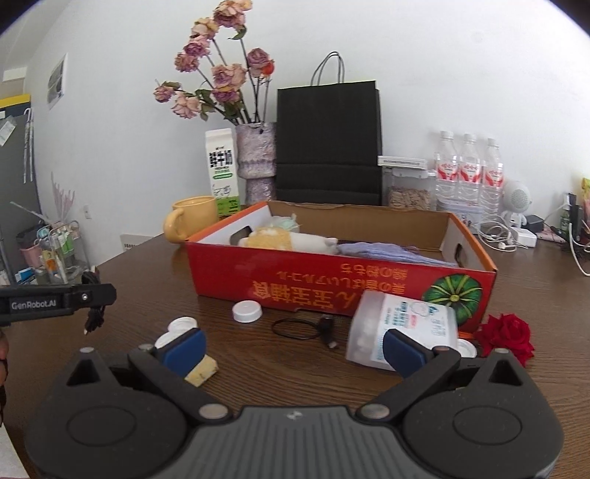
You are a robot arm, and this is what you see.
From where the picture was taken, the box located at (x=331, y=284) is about 10.0 in away.
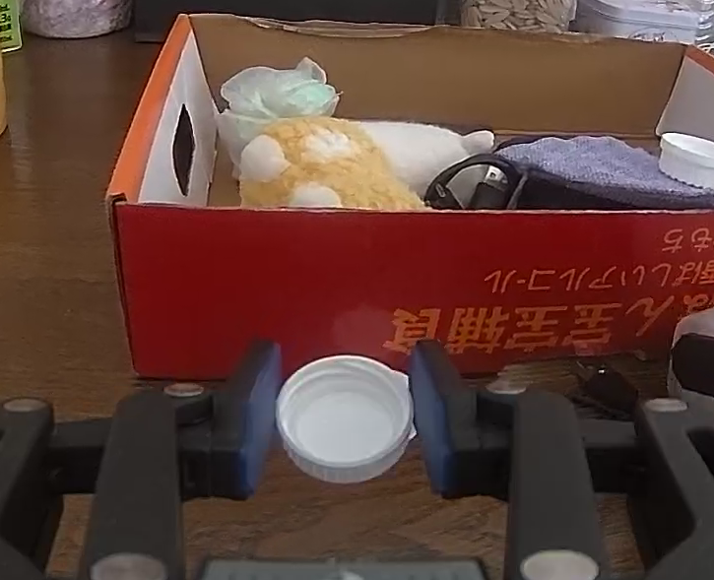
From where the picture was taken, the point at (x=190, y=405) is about 4.0 in away.
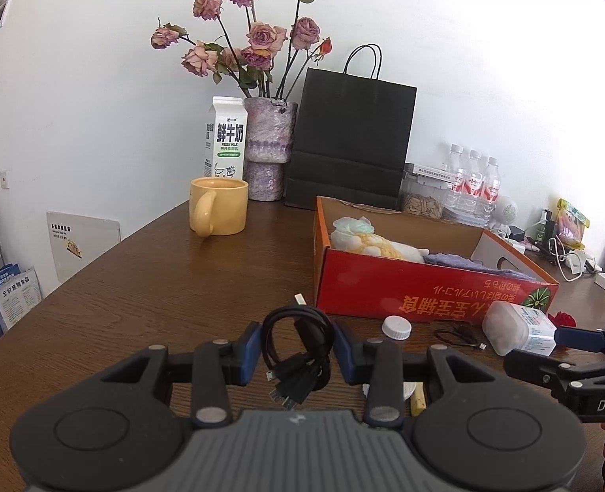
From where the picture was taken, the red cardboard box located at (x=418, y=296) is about 11.1 in away.
